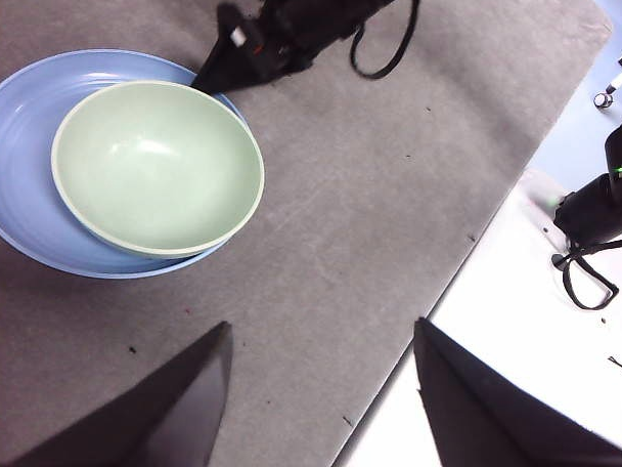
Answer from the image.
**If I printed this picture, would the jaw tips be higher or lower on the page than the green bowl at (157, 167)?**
lower

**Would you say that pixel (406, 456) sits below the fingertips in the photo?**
yes

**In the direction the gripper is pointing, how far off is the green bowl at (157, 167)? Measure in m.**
0.256 m

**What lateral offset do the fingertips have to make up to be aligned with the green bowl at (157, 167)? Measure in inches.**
left by 5.3 in

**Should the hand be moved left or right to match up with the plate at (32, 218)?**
left

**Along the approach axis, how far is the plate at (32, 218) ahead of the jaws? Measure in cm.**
18.8 cm

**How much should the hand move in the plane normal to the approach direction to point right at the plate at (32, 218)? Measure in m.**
left by 0.197 m, then down by 0.036 m

